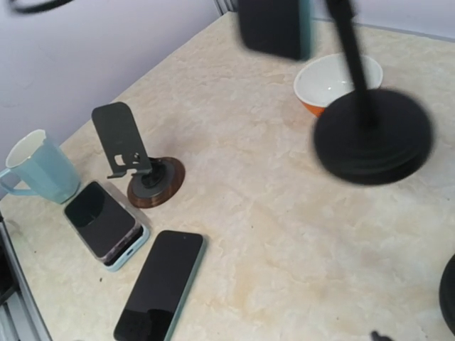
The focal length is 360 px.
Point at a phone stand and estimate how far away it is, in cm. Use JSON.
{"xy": [157, 180], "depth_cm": 51.4}
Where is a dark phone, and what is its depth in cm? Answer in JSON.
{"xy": [104, 225], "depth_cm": 47.6}
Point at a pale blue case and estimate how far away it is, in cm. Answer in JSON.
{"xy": [131, 250], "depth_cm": 44.8}
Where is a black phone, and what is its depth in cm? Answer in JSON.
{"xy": [155, 302], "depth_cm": 38.4}
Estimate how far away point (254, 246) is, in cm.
39.7
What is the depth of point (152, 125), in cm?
64.3
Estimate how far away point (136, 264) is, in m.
0.441
